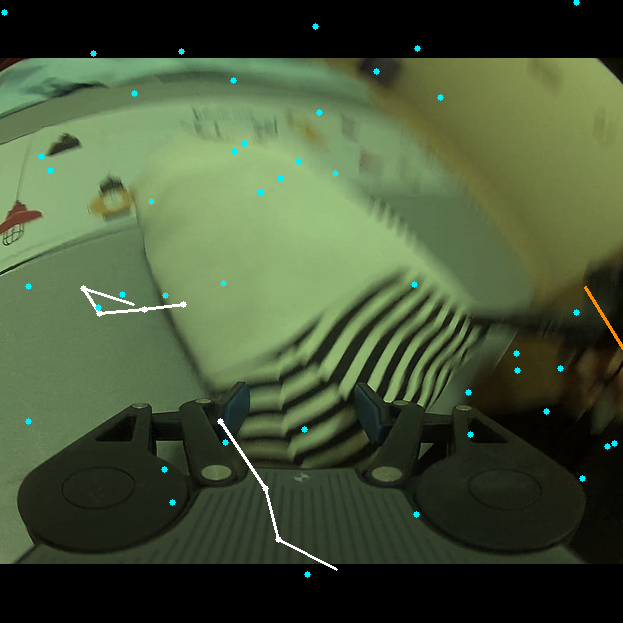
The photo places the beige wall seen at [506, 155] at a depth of 83 centimeters.
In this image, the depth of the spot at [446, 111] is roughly 94 centimeters.
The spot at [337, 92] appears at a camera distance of 71 centimeters.
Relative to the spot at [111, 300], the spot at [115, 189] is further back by 6 centimeters.
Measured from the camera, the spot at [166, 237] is 19 centimeters away.
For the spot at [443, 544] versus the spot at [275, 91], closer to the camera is the spot at [443, 544].
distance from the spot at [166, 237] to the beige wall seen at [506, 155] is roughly 129 centimeters
